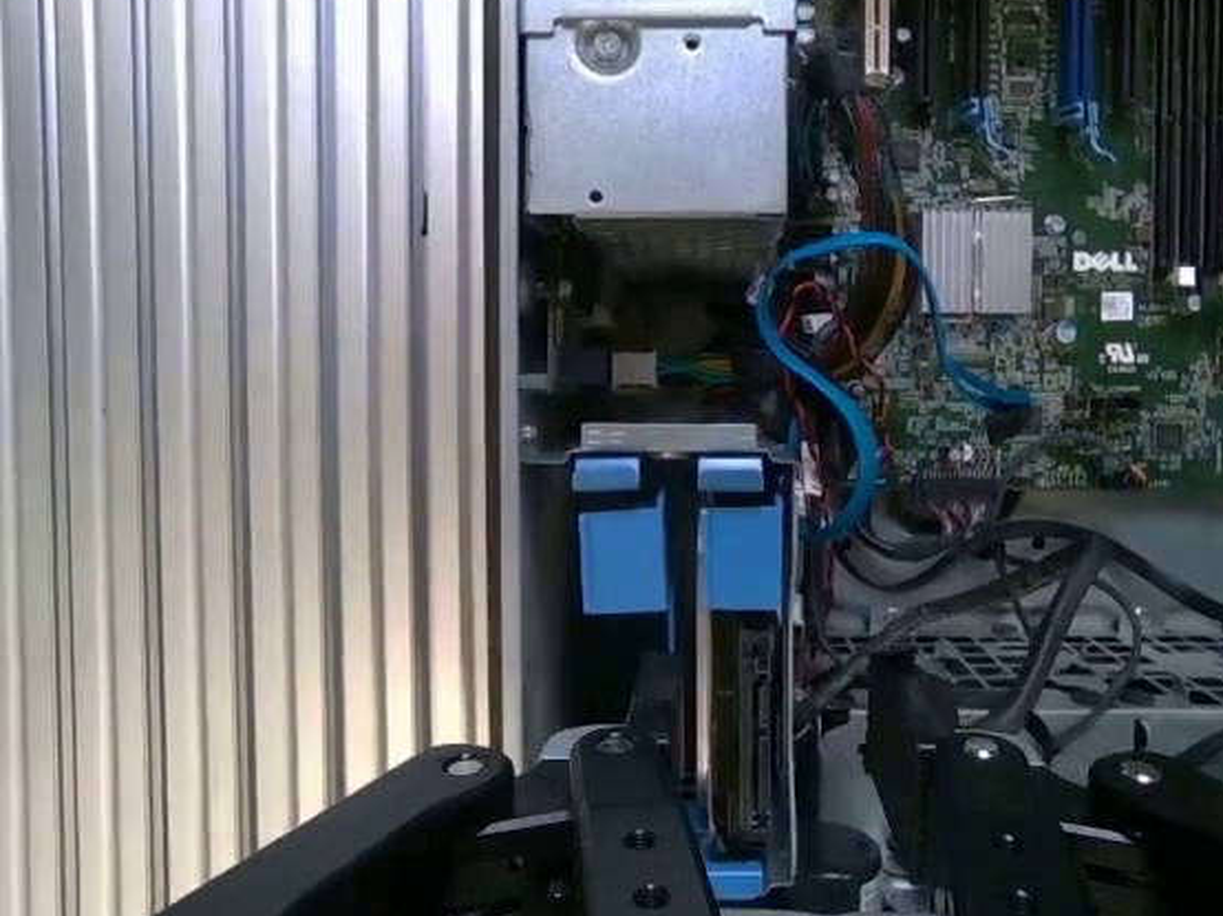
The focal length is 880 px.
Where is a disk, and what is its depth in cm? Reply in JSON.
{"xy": [747, 742], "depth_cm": 22.6}
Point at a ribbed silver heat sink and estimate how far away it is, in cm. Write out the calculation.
Position in the image: (976, 259)
Edge pixels: (975, 201), (975, 314)
Size in the image = 314 - 201 = 113 px
Actual size: about 4.5 cm
Depth = focal length * actual size / size in the image = 880 * 4.5 / 113 = 35.0 cm
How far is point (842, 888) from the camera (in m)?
0.24
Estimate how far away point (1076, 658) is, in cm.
32.9
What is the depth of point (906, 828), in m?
0.12
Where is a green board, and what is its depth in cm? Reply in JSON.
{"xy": [1149, 321], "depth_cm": 35.4}
